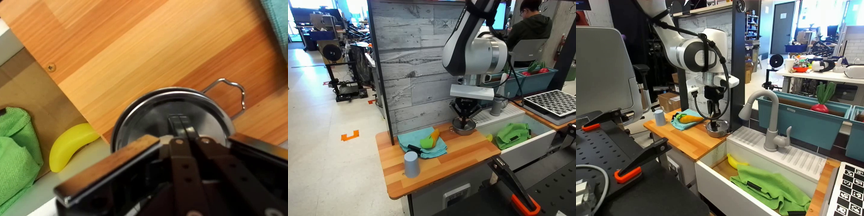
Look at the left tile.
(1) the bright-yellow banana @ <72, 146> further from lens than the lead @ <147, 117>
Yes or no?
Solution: Yes
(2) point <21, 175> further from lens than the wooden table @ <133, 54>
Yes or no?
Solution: Yes
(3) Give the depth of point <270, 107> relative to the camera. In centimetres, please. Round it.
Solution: Approx. 20 centimetres
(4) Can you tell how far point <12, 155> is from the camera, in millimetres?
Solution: Approx. 255 millimetres
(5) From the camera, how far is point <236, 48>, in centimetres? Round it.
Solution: Approx. 19 centimetres
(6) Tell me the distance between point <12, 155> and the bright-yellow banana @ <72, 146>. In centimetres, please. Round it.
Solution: Approx. 7 centimetres
